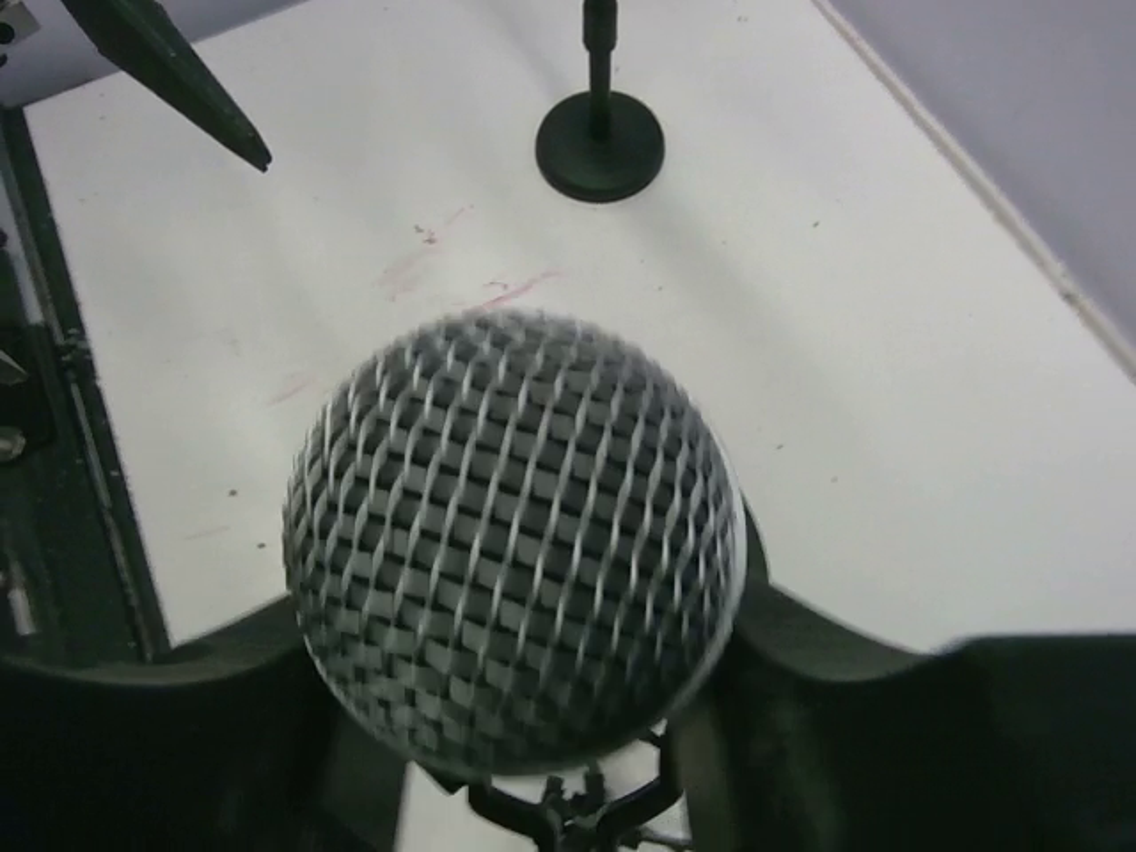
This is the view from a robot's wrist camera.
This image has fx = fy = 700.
Input: How wide should I open the fingers to get around the black microphone at x=515, y=524? [inches] Reply in plain English.
Output: I'd estimate 2.2 in.
Input: Please tell me the depth of the black microphone at x=515, y=524 as seen from the camera. [inches] Reply in plain English.
Output: I'd estimate 3.0 in.
